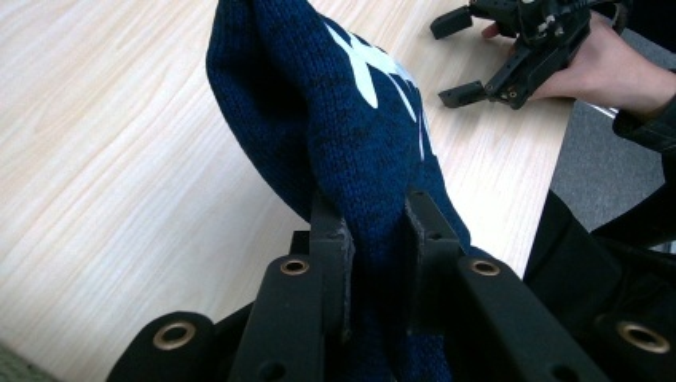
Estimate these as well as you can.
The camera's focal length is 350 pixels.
**From the camera's viewpoint, is the point at column 525, row 257 closer in than the sweater near column 351, row 136?**
No

**Distance to the point at column 547, row 105 exceeds distance to the point at column 517, row 74 by how much, in cm?**
7.6 centimetres

**Which one's nearer, the point at column 361, row 109 or the point at column 125, row 177?**
The point at column 361, row 109

**the depth at the point at column 359, row 263, in cm?**
9.1 centimetres

**Please verify whether the lens is less than 20 centimetres from the point at column 313, row 75.**
Yes

